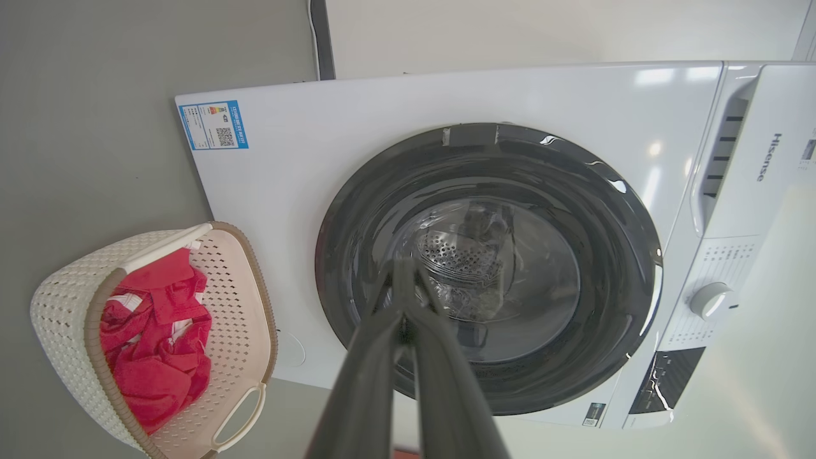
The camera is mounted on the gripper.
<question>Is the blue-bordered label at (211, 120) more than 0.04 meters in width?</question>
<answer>Yes.</answer>
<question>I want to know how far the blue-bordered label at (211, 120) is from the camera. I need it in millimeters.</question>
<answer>Roughly 447 millimeters.</answer>
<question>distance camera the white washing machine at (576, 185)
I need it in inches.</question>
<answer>I'd estimate 14.3 inches.</answer>
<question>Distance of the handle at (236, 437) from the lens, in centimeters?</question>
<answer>Depth: 43.7 centimeters.</answer>
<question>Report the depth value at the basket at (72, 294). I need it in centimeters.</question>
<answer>Somewhere near 28.5 centimeters.</answer>
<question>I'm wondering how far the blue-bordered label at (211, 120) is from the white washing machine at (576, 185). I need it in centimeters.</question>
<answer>Looks like 50.1 centimeters.</answer>
